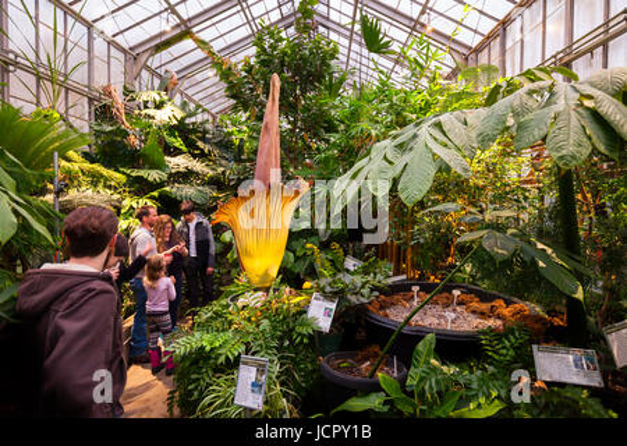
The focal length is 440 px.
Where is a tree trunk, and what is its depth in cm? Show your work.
Position in the image: (576, 250)
Endpoints: (564, 170), (578, 346)
Span in pixels = √((578 − 564)² + (346 − 170)²) = 177 px
Physical span ≈ 103.1 cm
Distance = focal length × physical span / span in pixels = 440 × 103.1 / 177 = 256.3 cm
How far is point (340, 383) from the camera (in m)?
2.744
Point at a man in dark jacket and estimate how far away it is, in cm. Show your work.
Position in the image: (77, 324)
Endpoints: (74, 416), (80, 209)
Span in pixels = √((80 − 74)² + (416 − 209)²) = 207 px
Physical span ≈ 96.2 cm
Distance = focal length × physical span / span in pixels = 440 × 96.2 / 207 = 204.5 cm
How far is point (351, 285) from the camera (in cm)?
355.3
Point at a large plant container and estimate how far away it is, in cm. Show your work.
Position in the image: (417, 333)
Endpoints: (367, 333), (534, 311)
Span in pixels = √((534 − 367)² + (333 − 311)²) = 168 px
Physical span ≈ 117.2 cm
Distance = focal length × physical span / span in pixels = 440 × 117.2 / 168 = 307.0 cm
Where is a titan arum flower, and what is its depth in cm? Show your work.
Position in the image: (264, 205)
Endpoints: (255, 283), (275, 74)
Span in pixels = √((275 − 255)² + (283 − 74)²) = 210 px
Physical span ≈ 161.0 cm
Distance = focal length × physical span / span in pixels = 440 × 161.0 / 210 = 337.3 cm
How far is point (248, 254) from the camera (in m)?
3.491
